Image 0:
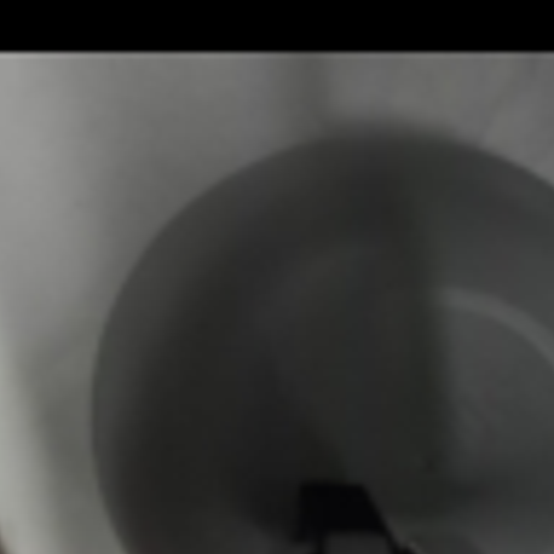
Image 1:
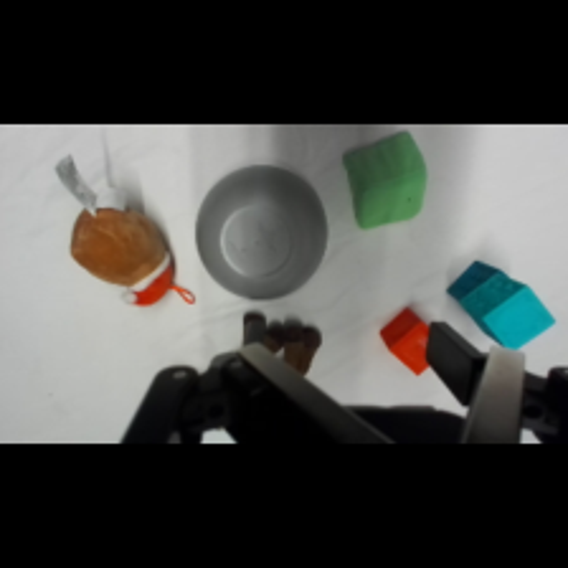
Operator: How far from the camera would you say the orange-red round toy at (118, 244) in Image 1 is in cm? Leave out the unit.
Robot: 34.2
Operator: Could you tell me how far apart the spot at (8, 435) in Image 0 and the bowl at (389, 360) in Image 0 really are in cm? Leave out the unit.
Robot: 12.7
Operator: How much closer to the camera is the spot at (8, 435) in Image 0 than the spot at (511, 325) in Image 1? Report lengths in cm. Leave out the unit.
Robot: 14.6
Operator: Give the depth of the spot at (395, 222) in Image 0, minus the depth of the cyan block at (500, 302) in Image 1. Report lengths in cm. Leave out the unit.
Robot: -17.7
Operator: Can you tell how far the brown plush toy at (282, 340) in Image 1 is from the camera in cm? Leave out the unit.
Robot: 43.7
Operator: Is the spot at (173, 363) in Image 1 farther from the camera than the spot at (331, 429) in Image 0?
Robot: Yep
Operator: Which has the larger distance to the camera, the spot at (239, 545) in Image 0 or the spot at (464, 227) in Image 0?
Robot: spot at (464, 227) in Image 0
